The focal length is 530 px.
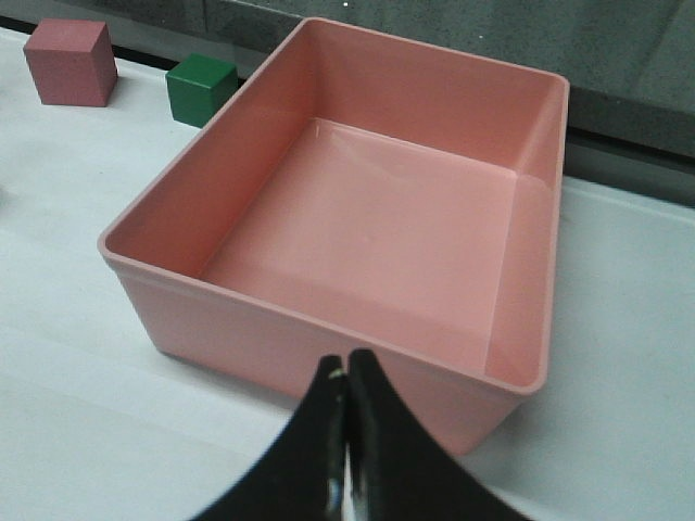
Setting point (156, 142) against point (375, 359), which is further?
point (156, 142)

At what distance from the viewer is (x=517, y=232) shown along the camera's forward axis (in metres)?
0.428

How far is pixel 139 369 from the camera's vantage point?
0.347 m

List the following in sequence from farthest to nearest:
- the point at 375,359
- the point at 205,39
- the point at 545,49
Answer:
the point at 205,39 → the point at 545,49 → the point at 375,359

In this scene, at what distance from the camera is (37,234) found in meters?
0.417

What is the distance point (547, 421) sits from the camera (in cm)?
35.2

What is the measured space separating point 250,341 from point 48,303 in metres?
0.170

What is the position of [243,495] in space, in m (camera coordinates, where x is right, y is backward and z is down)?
(-0.012, -0.066, 0.030)

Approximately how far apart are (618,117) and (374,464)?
48.6 cm

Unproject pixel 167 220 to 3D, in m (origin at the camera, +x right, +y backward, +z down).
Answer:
(-0.112, -0.340, -0.017)

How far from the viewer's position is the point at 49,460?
0.304 meters

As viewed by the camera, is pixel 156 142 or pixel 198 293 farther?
pixel 156 142

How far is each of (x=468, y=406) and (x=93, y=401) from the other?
224 mm

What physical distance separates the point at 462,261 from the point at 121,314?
0.262 metres

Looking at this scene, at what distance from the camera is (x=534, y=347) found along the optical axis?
278 mm

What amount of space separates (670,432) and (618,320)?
8.9 centimetres

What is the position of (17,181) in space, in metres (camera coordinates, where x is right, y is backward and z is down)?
(-0.274, -0.454, -0.056)

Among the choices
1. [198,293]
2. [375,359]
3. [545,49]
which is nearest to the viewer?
[375,359]

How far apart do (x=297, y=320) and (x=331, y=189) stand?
0.765ft

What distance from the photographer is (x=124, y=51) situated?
60.1cm

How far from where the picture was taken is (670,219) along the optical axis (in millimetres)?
504

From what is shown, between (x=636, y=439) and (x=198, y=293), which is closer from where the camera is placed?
(x=198, y=293)

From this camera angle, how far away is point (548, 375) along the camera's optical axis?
14.80 inches
